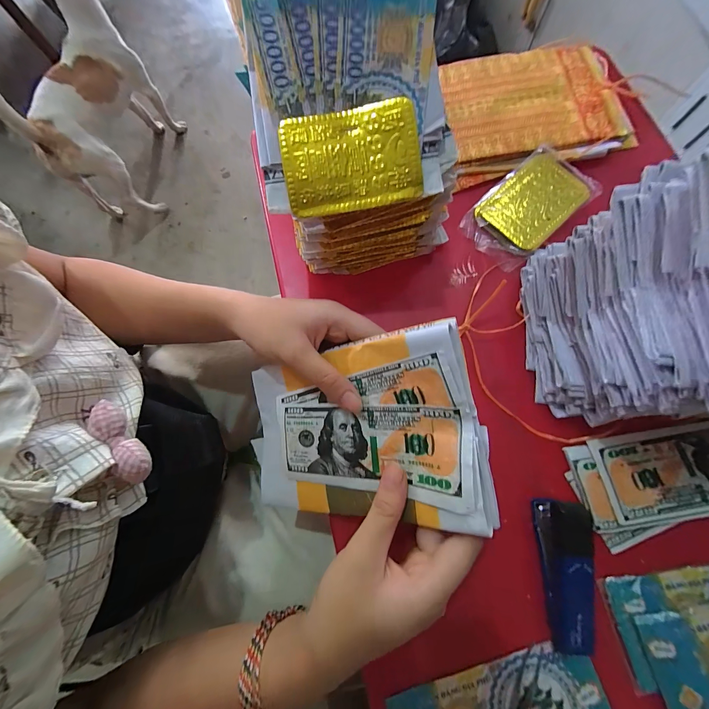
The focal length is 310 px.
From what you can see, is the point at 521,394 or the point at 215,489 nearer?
the point at 521,394

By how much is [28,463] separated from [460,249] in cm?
35.3

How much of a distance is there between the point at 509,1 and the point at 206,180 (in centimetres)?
96.3

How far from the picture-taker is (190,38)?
1.193 m

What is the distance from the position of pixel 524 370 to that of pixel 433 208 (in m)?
0.162

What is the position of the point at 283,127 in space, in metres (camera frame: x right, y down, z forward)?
(-0.049, -0.157, 0.210)

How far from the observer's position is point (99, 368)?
221 millimetres

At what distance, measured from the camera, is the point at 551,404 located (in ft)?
0.849

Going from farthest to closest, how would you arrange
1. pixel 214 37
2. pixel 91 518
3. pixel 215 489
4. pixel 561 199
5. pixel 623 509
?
pixel 214 37 → pixel 215 489 → pixel 561 199 → pixel 623 509 → pixel 91 518

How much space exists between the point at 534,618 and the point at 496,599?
0.097ft

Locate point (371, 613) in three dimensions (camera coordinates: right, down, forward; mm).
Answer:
(9, 144, 170)

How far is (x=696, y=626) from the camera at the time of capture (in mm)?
209

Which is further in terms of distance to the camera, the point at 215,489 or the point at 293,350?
the point at 215,489

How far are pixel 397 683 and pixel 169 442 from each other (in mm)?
272

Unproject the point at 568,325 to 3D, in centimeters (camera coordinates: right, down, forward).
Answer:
(17.1, -2.4, 24.4)

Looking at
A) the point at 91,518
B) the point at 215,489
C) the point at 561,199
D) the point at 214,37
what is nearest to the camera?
the point at 91,518

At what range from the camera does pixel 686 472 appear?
23.5 centimetres

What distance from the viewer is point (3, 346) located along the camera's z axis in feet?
0.554

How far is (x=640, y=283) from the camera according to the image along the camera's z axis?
190 mm

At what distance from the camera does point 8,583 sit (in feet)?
0.448

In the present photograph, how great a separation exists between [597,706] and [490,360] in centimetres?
24.5

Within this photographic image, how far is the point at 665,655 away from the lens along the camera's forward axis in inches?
8.06
